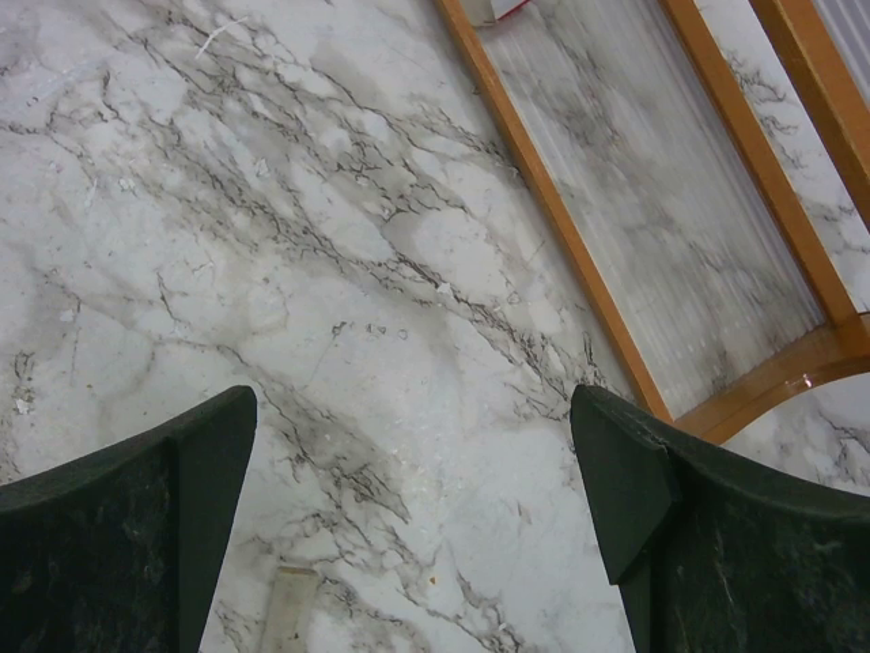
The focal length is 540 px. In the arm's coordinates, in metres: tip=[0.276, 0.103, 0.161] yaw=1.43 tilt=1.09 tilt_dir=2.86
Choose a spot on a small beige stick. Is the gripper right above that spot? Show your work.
Small beige stick: pixel (286, 604)
Going straight down, the gripper lands at: (350, 415)
Offset right in the picture: about -0.030 m
Offset up in the picture: about -0.091 m
Picture right, in the arm's axes = (cos(yaw), sin(yaw)) = (cos(1.43), sin(1.43)) = (0.140, 0.990)
Picture up, in the arm's axes = (-sin(yaw), cos(yaw)) = (-0.990, 0.140)
Move = offset right * picture right + offset up * picture up = -0.030 * (0.140, 0.990) + (-0.091) * (-0.990, 0.140) = (0.086, -0.042) m
Goal = tip + move = (0.276, 0.103) + (0.086, -0.042) = (0.362, 0.061) m
Distance to move = sqrt(0.086^2 + (-0.042)^2) = 0.096 m
Lined up (within 0.02 m)? 0.096 >= 0.02, so no
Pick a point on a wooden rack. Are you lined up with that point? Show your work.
Wooden rack: pixel (593, 274)
Going straight down, the gripper lands at: (350, 415)
Offset right in the picture: about 0.134 m
Offset up in the picture: about 0.079 m
Picture right, in the arm's axes = (cos(yaw), sin(yaw)) = (cos(1.43), sin(1.43)) = (0.140, 0.990)
Picture up, in the arm's axes = (-sin(yaw), cos(yaw)) = (-0.990, 0.140)
Move = offset right * picture right + offset up * picture up = 0.134 * (0.140, 0.990) + 0.079 * (-0.990, 0.140) = (-0.059, 0.144) m
Goal = tip + move = (0.276, 0.103) + (-0.059, 0.144) = (0.217, 0.247) m
Distance to move = sqrt((-0.059)^2 + 0.144^2) = 0.156 m
Lined up (within 0.02 m)? 0.156 >= 0.02, so no
